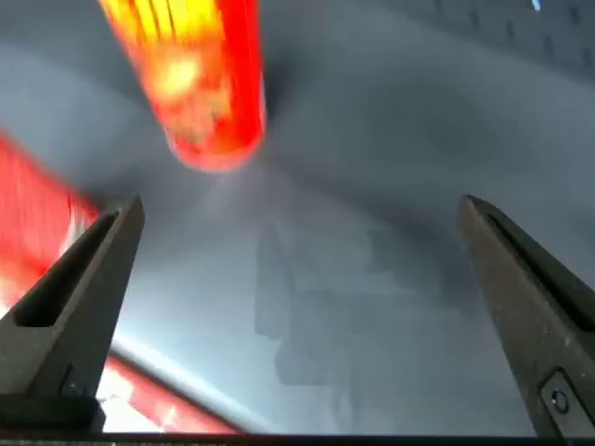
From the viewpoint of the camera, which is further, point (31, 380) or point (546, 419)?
point (546, 419)

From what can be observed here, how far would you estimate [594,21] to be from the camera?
0.869 feet

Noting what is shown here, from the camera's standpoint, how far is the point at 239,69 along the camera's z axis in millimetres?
186

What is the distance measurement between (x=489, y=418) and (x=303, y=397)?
0.307 feet

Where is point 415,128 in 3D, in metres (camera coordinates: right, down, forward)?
(0.076, -0.061, 0.271)

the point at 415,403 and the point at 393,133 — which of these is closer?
the point at 415,403

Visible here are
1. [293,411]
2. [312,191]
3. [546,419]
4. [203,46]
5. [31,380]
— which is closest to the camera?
[31,380]

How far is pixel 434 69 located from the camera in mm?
288

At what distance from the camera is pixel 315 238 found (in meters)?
0.240

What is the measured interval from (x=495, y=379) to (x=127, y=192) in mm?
231

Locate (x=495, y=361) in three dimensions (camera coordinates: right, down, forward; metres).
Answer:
(0.103, 0.073, 0.222)

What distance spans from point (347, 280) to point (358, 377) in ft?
0.167

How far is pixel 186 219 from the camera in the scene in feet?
0.784

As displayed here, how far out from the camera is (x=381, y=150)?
10.36 inches

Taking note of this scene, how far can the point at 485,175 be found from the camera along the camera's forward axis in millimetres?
262

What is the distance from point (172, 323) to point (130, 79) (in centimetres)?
17.0

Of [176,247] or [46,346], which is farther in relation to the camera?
[176,247]

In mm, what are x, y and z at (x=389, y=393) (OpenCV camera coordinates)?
(47, 87, 213)

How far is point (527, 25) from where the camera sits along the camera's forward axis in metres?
0.281

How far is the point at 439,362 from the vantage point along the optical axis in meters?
0.220

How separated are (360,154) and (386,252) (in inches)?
2.56

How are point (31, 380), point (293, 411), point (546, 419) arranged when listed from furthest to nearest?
1. point (293, 411)
2. point (546, 419)
3. point (31, 380)

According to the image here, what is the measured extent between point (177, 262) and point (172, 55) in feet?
0.373
